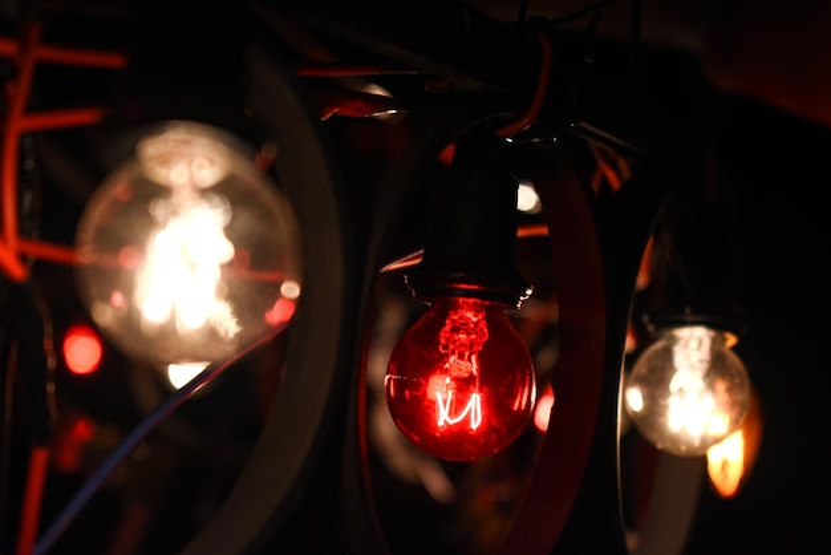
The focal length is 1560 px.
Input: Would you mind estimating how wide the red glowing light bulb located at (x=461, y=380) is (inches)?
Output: 1.8in
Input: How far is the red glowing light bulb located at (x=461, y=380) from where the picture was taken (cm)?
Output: 46.2cm
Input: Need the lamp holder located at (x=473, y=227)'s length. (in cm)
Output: 5.0cm
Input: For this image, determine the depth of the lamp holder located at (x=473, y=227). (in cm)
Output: 46.5cm
